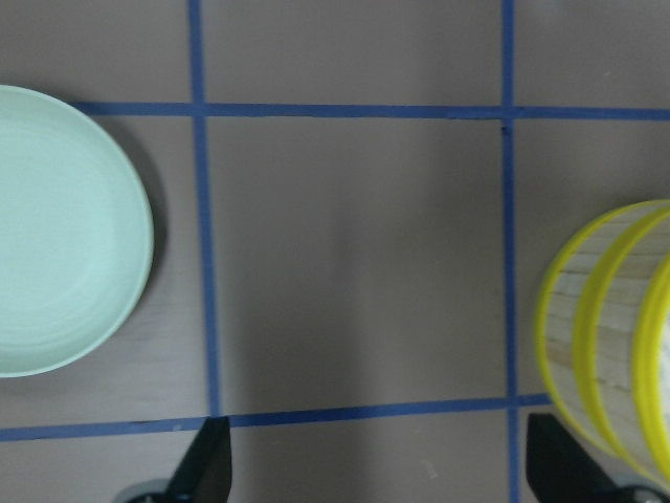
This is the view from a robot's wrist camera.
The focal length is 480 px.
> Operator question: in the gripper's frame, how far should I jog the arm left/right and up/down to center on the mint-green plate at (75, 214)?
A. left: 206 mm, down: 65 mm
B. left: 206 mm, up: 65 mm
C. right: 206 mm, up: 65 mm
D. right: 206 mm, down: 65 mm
B
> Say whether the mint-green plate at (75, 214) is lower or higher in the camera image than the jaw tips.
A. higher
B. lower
A
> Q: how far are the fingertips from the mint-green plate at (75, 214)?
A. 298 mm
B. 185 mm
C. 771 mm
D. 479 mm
A
